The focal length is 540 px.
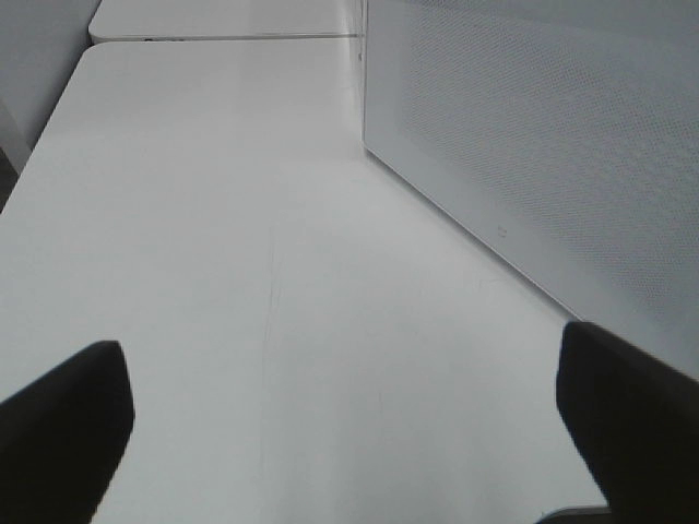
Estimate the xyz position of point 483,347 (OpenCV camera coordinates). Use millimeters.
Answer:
(103, 83, 408)

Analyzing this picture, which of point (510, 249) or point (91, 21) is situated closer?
point (510, 249)

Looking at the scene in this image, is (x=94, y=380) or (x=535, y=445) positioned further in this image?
(x=535, y=445)

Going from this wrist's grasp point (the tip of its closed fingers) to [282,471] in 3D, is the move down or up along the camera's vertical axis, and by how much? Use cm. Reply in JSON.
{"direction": "down", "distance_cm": 11.9}

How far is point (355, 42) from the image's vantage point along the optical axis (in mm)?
704

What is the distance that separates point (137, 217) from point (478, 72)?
0.329 m

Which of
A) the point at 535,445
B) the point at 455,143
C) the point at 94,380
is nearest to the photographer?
the point at 94,380

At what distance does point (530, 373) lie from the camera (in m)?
0.394

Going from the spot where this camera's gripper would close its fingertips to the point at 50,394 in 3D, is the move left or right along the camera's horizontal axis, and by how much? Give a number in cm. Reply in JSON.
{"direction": "left", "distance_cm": 5.1}

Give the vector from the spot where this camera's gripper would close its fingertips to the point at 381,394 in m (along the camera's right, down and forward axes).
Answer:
(0.024, 0.080, 0.264)

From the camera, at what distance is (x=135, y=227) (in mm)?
497

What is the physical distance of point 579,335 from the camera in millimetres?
112

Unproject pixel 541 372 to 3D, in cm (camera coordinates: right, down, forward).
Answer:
(14.1, 9.8, 39.4)

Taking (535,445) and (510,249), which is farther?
(510,249)

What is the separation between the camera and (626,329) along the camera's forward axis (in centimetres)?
37.4

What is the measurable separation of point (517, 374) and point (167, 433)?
0.249 m

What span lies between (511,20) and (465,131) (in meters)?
0.096

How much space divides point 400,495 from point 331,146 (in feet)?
1.137

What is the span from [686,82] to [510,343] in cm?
21.5

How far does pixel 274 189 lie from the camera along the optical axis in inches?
20.75

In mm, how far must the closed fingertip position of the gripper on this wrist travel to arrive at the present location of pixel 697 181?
258

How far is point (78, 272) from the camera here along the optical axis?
1.521 ft

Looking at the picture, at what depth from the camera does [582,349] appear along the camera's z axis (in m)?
0.110

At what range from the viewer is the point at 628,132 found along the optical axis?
309 millimetres

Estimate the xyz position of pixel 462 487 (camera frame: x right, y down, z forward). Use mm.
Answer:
(73, 157, 343)

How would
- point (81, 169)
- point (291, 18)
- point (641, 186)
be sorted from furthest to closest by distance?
point (291, 18)
point (81, 169)
point (641, 186)

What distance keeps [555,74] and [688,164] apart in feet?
0.302
